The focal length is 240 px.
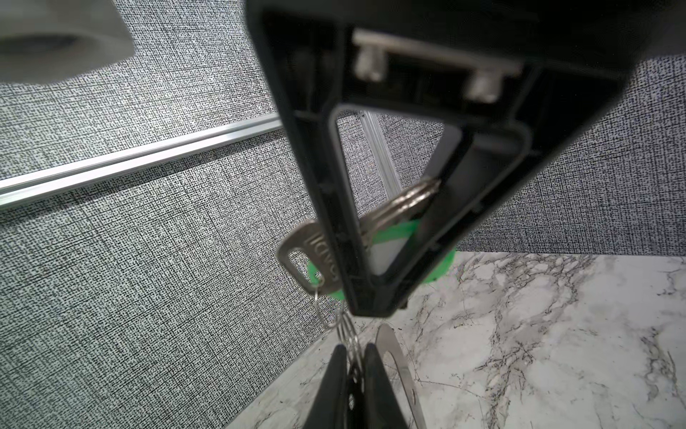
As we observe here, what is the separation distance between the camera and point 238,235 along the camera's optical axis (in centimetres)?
52.2

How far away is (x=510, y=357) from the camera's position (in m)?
0.331

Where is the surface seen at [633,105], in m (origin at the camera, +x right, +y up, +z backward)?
(0.444, 0.171, -0.379)

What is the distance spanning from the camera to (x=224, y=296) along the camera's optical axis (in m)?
0.497

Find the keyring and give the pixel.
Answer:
(325, 259)

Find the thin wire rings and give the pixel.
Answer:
(347, 331)

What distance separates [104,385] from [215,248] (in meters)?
0.253

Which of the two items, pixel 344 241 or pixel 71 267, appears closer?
pixel 344 241

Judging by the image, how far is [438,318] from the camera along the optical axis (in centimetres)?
45.1

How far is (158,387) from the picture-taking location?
425 mm

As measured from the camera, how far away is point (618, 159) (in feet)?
1.357

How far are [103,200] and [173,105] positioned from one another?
0.197 metres

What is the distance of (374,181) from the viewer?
76.7cm

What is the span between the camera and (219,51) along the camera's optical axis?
1.676ft

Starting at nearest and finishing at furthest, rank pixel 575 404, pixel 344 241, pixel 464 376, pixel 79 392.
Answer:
pixel 344 241
pixel 575 404
pixel 464 376
pixel 79 392

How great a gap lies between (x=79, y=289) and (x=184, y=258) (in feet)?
0.463

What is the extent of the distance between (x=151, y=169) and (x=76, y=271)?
7.27 inches

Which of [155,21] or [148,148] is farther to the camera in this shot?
[155,21]

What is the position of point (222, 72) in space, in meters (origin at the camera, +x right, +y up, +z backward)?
(-0.280, 0.296, -0.512)
